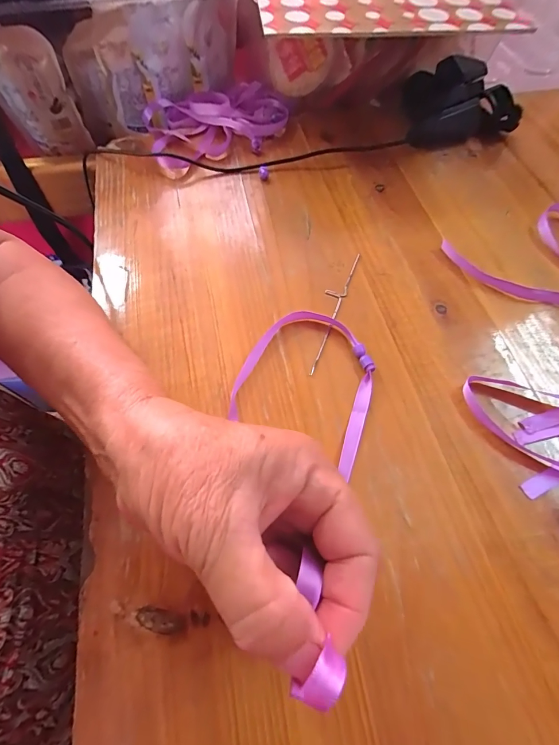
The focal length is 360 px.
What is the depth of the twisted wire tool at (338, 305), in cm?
28.4
